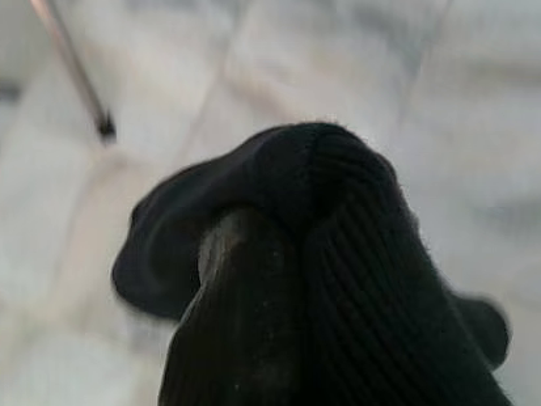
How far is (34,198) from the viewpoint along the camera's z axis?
738 mm

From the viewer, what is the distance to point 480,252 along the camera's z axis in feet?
2.296

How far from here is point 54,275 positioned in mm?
700

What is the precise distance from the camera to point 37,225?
72.3 cm

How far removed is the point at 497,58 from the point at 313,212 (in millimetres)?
792

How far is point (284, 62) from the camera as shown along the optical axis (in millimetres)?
776

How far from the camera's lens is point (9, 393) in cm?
67.4

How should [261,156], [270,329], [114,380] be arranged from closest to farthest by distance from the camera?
[270,329] < [261,156] < [114,380]

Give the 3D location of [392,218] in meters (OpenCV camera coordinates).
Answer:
(0.016, 0.002, 0.070)

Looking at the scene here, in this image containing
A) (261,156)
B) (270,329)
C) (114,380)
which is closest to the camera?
(270,329)

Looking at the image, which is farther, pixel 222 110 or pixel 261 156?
pixel 222 110

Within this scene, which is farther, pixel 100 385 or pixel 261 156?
pixel 100 385

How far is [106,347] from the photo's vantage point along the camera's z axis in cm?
67.8

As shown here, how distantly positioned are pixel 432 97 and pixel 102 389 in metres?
0.594

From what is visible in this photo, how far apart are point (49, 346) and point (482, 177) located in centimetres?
61.5

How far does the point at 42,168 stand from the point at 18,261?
0.449 ft

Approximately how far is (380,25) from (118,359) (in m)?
0.597

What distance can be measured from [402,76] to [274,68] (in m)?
0.186

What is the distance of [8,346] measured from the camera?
2.234ft

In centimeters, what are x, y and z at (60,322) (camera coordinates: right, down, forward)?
(-27.2, 15.5, 68.4)

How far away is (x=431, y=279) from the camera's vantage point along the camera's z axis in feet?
0.216

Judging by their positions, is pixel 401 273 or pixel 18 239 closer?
pixel 401 273

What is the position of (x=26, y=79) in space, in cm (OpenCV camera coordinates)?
(-37.5, -19.1, 79.6)
